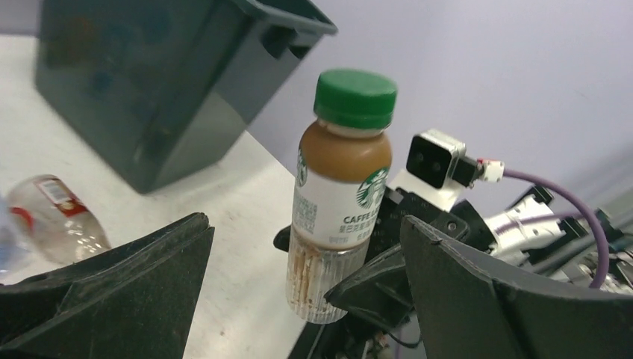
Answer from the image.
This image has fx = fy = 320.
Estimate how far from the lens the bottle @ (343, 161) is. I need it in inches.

6.4

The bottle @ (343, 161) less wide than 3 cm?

No.

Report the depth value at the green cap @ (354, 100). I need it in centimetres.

15.2

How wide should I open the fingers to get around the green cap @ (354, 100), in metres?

0.040

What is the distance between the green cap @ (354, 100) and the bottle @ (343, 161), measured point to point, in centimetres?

3.0

